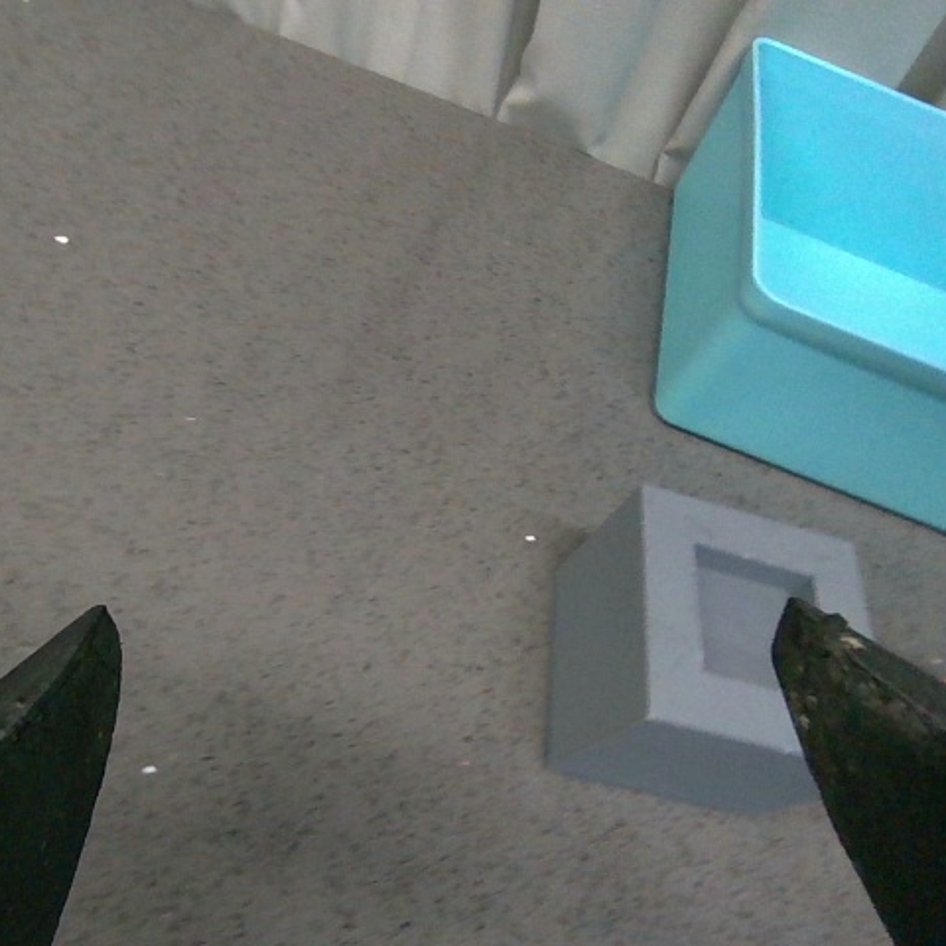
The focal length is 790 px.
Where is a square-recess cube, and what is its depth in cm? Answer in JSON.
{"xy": [667, 698], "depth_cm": 25.1}
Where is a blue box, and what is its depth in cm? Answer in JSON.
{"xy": [828, 339], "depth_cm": 34.2}
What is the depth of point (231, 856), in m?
0.270
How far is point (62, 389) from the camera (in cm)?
35.5
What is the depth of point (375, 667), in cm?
31.8
